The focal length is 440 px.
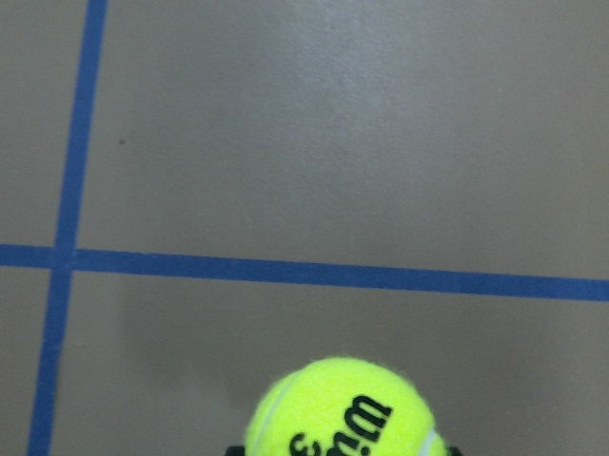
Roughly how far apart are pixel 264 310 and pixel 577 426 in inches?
6.96

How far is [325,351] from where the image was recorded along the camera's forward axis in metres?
0.24

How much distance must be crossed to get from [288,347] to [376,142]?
0.13 m

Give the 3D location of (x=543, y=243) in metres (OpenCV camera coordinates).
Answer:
(0.135, 0.010, 0.248)

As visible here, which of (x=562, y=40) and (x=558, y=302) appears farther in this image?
(x=562, y=40)

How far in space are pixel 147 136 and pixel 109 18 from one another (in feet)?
0.25

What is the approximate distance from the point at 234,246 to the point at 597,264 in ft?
0.67

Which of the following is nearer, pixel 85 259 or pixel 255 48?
pixel 85 259

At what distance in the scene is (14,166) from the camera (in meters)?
0.25

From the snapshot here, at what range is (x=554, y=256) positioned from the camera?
246 millimetres

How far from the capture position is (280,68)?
0.27 m

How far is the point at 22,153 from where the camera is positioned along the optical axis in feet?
0.81

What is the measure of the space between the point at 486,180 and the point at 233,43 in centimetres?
17.2

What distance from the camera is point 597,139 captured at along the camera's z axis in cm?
25.7

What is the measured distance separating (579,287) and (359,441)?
0.600 ft

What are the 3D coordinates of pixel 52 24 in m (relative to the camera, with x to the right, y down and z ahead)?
(-0.149, -0.120, 0.258)

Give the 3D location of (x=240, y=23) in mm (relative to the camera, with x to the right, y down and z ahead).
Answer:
(-39, -125, 269)

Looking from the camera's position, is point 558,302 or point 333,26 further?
point 333,26

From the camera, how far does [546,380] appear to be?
0.23m

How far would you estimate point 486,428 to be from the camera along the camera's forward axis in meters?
0.23

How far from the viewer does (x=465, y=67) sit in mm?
270
